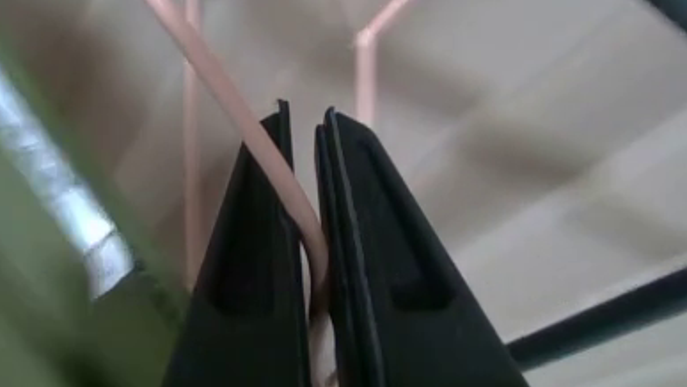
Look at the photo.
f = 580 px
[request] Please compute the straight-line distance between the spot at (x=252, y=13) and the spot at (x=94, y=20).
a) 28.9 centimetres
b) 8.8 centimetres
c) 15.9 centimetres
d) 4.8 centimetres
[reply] c
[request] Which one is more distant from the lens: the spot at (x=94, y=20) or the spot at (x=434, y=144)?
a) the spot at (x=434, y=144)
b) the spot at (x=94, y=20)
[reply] a
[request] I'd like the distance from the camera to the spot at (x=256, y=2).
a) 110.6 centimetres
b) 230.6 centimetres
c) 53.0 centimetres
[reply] c
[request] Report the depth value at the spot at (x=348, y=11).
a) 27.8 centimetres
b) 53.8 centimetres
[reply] b
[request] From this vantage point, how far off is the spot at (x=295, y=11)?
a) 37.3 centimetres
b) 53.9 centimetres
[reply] b
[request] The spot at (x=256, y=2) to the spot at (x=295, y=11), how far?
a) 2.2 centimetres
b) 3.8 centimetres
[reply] b
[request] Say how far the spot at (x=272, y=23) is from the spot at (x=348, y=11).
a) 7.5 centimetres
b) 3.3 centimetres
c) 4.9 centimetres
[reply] a
